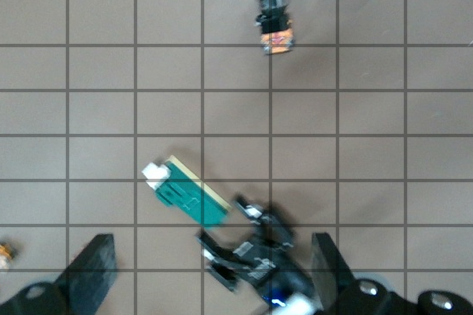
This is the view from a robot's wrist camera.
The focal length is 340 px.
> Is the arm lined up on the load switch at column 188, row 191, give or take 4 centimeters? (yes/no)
no
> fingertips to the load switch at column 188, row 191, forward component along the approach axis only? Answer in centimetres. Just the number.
30.3
